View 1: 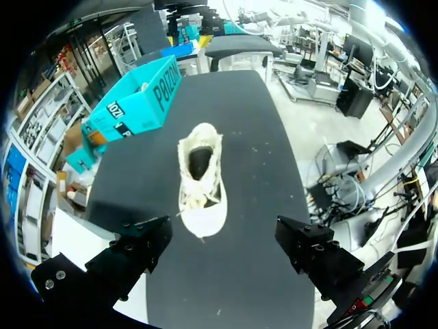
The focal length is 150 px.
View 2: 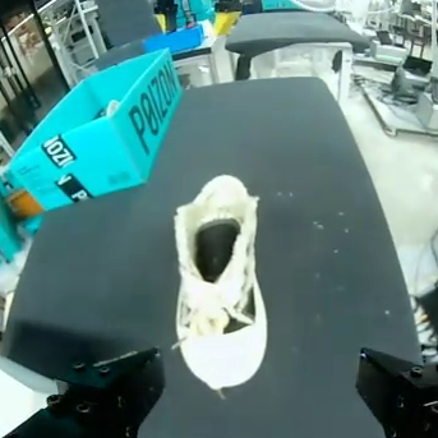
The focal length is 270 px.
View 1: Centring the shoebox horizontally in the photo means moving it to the right.
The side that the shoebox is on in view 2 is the left.
